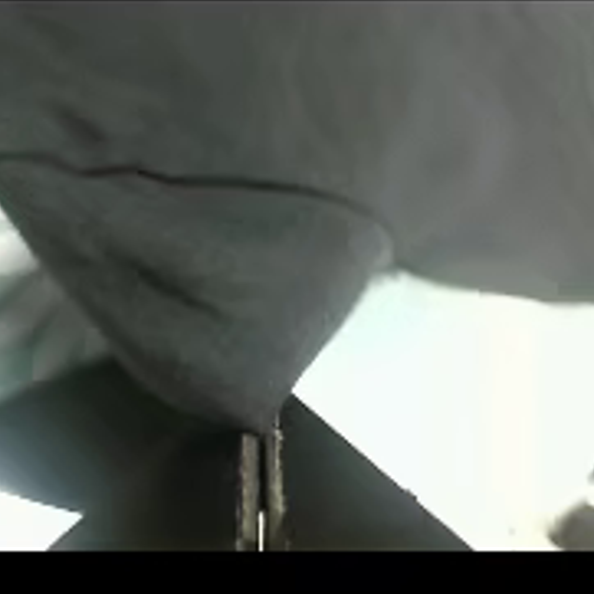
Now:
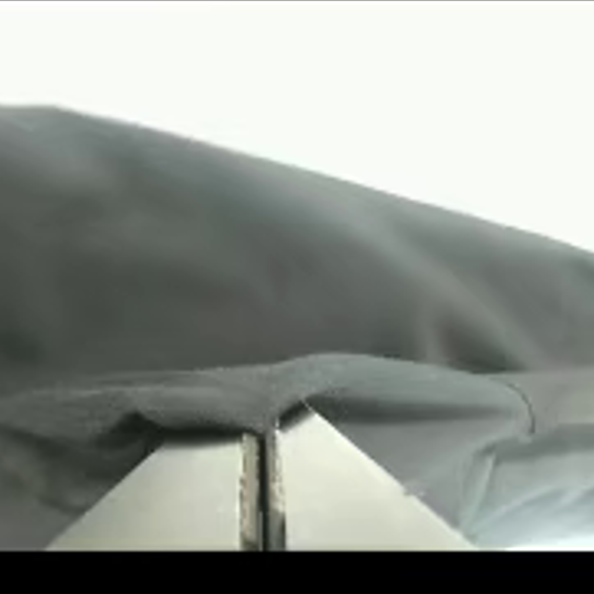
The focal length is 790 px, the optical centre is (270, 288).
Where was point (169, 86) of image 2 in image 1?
out of view
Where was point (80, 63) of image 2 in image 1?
out of view
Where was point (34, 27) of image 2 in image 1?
out of view
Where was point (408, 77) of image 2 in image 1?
out of view
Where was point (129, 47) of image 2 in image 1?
out of view
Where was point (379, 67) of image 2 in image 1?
out of view
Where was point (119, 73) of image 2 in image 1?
out of view
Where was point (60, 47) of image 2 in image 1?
out of view
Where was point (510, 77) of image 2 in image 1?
out of view
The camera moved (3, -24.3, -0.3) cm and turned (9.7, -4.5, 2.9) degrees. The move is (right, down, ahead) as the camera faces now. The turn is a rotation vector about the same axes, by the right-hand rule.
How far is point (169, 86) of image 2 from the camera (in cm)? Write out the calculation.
In image 1: out of view, so can't triangulate
Depth: about 23.5 cm
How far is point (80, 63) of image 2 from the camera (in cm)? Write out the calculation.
In image 1: out of view, so can't triangulate
Depth: about 21.3 cm
